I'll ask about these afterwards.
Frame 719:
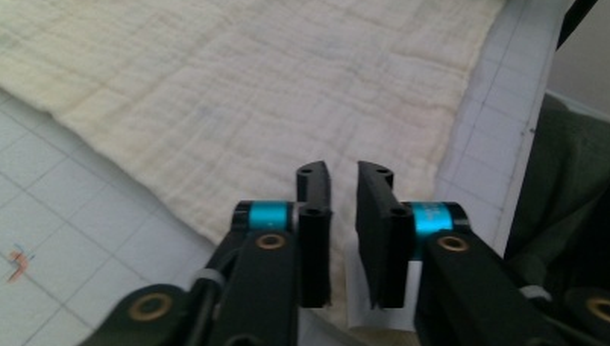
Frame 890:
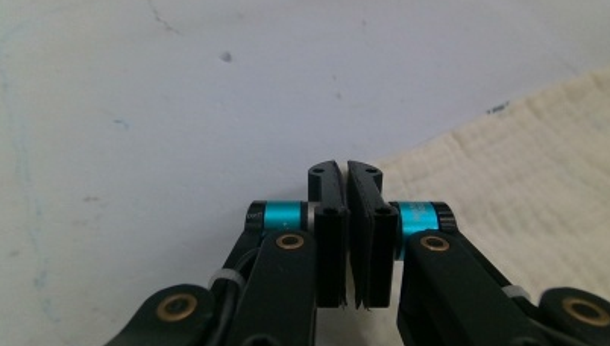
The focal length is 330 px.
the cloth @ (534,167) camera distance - 6.1 in.
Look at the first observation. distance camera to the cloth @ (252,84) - 6.7 in.
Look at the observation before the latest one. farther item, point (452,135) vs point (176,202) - Point (452,135).
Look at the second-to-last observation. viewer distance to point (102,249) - 4.7 in.
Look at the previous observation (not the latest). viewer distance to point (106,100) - 6.2 in.
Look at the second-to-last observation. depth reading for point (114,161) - 5.5 in.
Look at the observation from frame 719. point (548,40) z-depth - 8.3 in.
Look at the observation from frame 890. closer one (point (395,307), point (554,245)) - Point (395,307).
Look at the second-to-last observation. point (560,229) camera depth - 9.3 in.
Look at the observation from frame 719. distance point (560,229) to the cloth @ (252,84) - 9.4 in.
